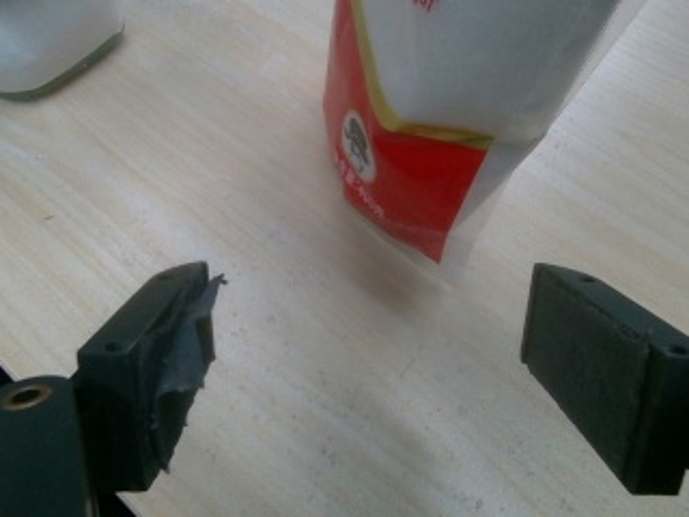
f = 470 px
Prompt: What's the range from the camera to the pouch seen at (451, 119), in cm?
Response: 11.2 centimeters

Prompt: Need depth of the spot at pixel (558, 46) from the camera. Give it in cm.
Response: 9.3 centimeters

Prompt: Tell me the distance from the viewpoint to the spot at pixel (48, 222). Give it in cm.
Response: 15.5 centimeters

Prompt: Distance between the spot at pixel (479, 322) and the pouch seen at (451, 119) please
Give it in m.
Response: 0.077 meters

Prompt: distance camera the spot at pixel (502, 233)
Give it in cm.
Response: 18.7 centimeters

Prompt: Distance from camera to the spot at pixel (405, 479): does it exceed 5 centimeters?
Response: Yes

